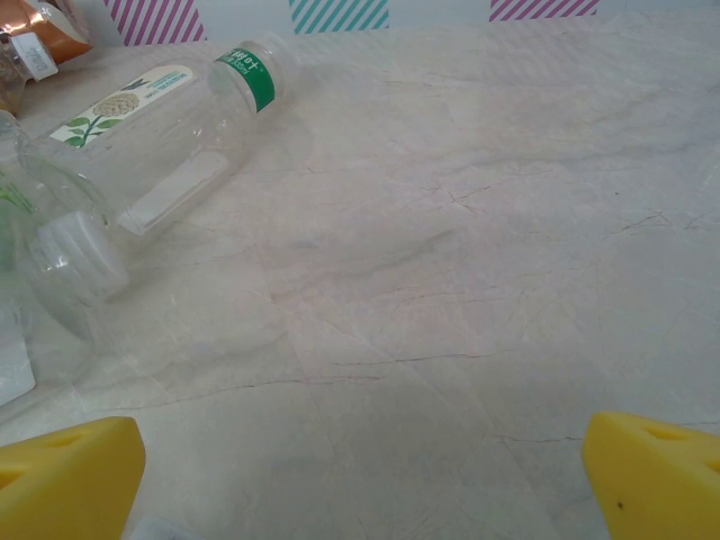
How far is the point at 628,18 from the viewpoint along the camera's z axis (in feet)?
1.13

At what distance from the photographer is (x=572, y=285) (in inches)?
7.64

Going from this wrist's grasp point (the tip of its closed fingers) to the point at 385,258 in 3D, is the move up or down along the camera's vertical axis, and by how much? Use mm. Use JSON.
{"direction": "up", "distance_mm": 42}

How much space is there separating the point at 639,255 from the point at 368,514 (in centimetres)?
16.2

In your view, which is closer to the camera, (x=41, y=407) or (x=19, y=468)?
(x=19, y=468)

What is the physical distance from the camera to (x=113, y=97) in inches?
8.87

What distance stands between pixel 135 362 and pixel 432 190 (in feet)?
0.56

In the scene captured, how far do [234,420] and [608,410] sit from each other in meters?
0.14

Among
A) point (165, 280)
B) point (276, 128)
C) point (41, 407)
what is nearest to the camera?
point (41, 407)

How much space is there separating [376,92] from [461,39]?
99mm

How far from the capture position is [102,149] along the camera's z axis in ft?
0.67

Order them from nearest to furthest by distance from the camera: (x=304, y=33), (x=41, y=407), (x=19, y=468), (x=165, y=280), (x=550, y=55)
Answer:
(x=19, y=468)
(x=41, y=407)
(x=165, y=280)
(x=550, y=55)
(x=304, y=33)

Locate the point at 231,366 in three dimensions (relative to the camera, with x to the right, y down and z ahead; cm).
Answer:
(-5.2, 4.0, 18.7)

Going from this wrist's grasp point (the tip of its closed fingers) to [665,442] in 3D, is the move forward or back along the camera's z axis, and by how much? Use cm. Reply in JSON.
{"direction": "back", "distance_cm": 1.8}

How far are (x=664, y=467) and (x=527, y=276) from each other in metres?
0.14

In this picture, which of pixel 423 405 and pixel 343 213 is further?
pixel 343 213

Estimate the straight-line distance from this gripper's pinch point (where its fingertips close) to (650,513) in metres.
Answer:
0.05

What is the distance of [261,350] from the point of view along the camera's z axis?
0.19 meters

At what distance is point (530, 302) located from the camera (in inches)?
7.51

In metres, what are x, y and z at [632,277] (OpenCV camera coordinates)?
(0.122, 0.003, 0.193)

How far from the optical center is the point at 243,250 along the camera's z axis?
0.23m

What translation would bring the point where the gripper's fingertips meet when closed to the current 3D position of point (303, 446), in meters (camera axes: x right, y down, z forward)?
(-0.020, 0.029, 0.070)

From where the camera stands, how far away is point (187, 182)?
243mm

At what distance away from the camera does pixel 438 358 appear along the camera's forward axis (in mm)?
179

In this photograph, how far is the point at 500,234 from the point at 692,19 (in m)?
0.28

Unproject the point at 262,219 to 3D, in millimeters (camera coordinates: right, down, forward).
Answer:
(-50, -28, 242)

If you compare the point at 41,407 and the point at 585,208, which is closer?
the point at 41,407
